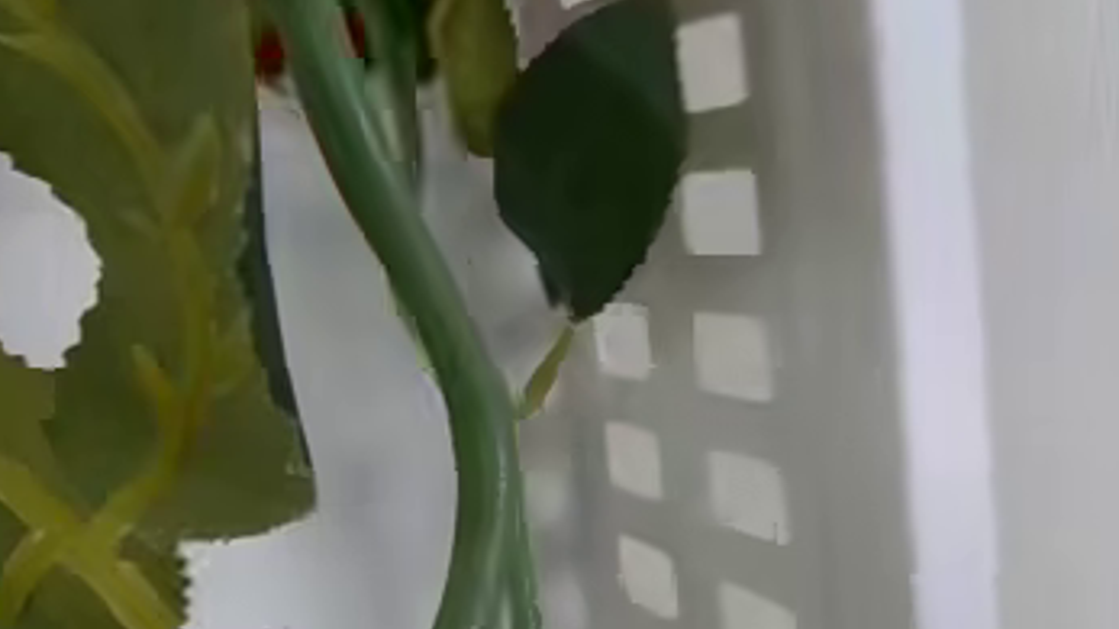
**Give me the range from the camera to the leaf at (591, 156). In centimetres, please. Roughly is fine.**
20 centimetres

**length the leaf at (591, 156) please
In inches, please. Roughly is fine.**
2 inches

